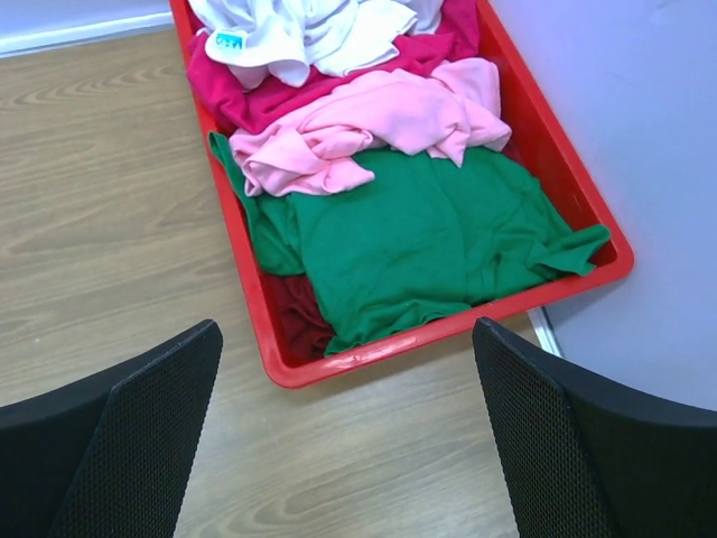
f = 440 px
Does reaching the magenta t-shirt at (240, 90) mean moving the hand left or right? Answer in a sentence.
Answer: The side of the gripper that the magenta t-shirt at (240, 90) is on is the left.
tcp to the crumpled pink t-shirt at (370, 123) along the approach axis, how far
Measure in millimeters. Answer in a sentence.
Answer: The axial distance from the jaws to the crumpled pink t-shirt at (370, 123) is 223 millimeters.
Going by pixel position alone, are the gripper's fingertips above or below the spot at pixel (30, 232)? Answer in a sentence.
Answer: In the picture, the gripper's fingertips are below the spot at pixel (30, 232).
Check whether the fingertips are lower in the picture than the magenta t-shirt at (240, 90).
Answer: Yep.
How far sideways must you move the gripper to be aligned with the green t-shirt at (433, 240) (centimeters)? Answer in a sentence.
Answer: The left-right offset of the green t-shirt at (433, 240) with respect to the end effector is 6.5 centimeters right.
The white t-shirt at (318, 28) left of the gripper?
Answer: yep
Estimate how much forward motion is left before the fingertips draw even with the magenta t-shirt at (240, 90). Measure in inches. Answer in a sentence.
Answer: Along the tool axis, the magenta t-shirt at (240, 90) sits beyond the tool tip by 10.6 inches.
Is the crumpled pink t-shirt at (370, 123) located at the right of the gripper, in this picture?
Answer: yep
